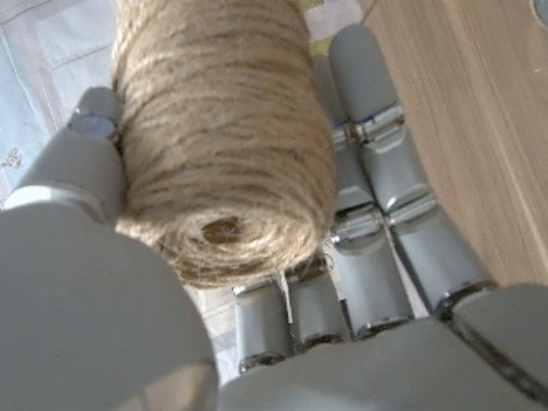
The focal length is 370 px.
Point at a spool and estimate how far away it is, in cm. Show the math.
Pixel: (219, 100)
Edge pixels: (121, 121), (321, 112)
Span in pixels = √((321 − 121)² + (121 − 112)²) = 200 px
Real span ≈ 5.1 cm
Depth = focal length × real span ÷ span in pixels = 370 × 5.1 ÷ 200 = 9.4 cm
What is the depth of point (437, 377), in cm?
6.4
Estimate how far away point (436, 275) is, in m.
0.094
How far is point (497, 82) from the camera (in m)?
0.344
